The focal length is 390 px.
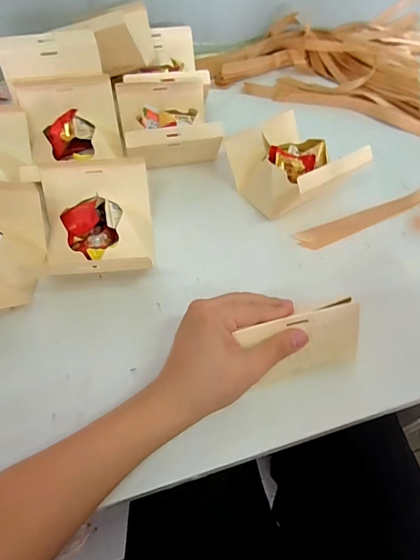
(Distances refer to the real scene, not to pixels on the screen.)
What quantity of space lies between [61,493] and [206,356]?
14.6cm

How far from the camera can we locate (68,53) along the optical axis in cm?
52.2

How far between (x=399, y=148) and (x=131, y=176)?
429 millimetres

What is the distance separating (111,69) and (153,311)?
0.393m

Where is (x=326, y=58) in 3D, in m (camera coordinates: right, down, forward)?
(0.215, -0.410, 0.727)

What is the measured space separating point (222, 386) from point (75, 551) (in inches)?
33.26

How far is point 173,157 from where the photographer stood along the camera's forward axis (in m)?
0.521

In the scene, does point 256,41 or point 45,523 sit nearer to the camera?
point 45,523

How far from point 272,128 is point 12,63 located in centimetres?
35.4

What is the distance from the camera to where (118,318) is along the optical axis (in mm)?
430

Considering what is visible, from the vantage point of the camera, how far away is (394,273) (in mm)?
491

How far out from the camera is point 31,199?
451 millimetres

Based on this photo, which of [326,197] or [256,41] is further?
[256,41]

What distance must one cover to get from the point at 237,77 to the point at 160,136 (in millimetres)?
279

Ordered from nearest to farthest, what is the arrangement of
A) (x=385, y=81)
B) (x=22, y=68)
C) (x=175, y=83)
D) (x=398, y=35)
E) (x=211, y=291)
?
(x=211, y=291) < (x=22, y=68) < (x=175, y=83) < (x=385, y=81) < (x=398, y=35)

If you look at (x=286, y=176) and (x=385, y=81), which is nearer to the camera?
(x=286, y=176)

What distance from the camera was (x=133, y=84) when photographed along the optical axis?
0.562 m

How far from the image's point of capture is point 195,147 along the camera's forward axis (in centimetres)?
52.2

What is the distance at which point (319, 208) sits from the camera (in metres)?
0.553

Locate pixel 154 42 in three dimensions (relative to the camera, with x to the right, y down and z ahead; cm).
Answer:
(-9.3, -39.5, 65.3)

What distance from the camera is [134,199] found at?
0.498 meters

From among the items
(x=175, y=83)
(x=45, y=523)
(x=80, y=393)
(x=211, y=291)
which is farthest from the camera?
(x=175, y=83)

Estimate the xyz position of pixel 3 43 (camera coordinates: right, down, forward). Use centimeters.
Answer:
(-26.0, -29.8, 49.5)
